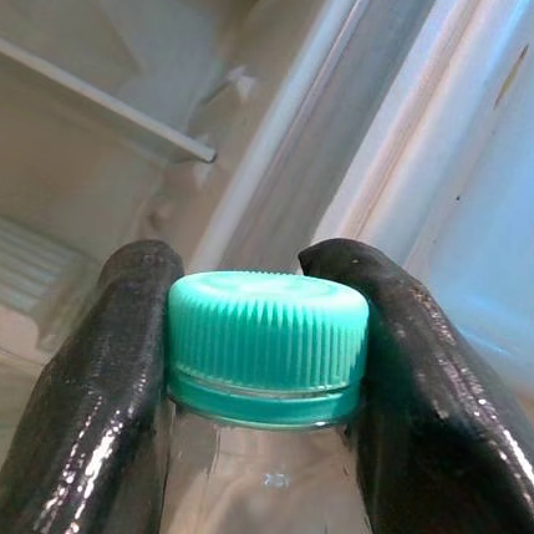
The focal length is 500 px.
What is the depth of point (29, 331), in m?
0.343
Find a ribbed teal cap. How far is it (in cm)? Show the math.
Position in the image: (268, 332)
Opposite edges: (260, 427), (270, 273)
Apparent size = √((270 − 260)² + (427 − 273)²) = 154 px
Actual size ≈ 2.2 cm
Distance = focal length × actual size ÷ apparent size = 500 × 2.2 ÷ 154 = 7.1 cm
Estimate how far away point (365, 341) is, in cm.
7.0
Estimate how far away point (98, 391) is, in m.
0.058
